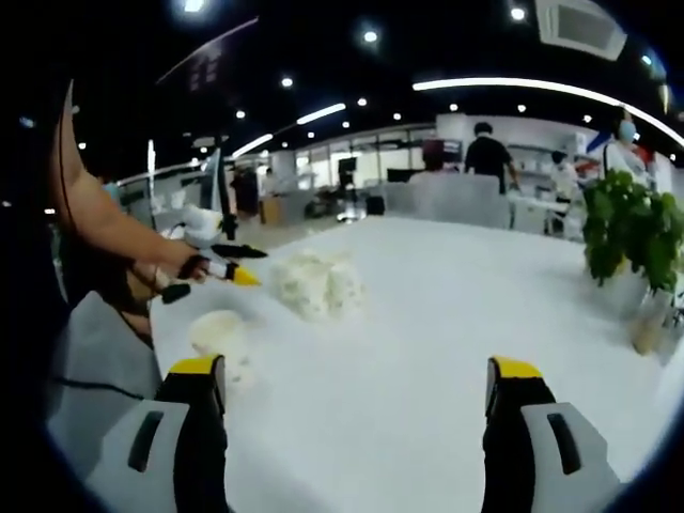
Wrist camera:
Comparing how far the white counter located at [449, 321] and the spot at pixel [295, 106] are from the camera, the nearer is the white counter located at [449, 321].
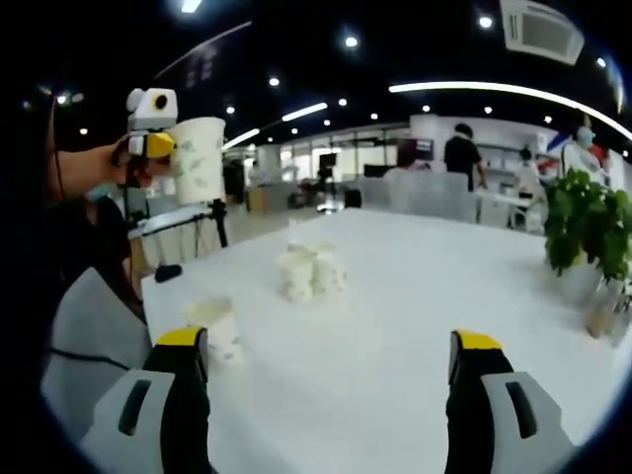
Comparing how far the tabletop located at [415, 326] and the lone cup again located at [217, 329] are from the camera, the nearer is the lone cup again.
